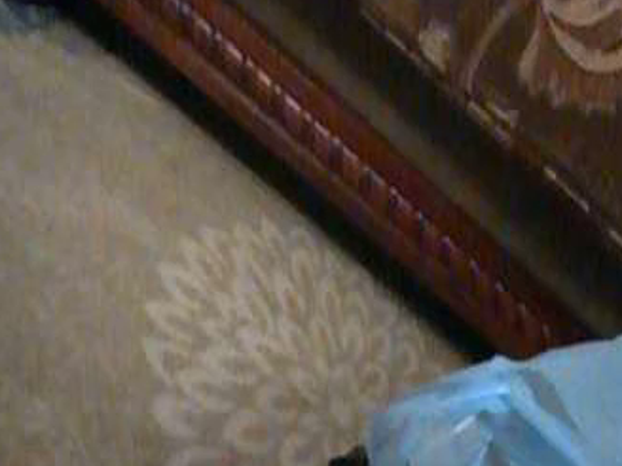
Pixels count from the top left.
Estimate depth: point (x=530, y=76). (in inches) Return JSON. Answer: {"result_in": 22.8}
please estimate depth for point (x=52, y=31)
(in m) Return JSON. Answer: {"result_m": 0.764}
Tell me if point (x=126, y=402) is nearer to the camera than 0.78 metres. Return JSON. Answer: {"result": true}
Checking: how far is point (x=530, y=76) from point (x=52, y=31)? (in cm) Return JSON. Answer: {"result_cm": 55.6}
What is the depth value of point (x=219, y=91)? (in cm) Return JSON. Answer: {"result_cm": 71.7}
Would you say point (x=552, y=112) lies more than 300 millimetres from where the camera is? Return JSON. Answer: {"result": true}
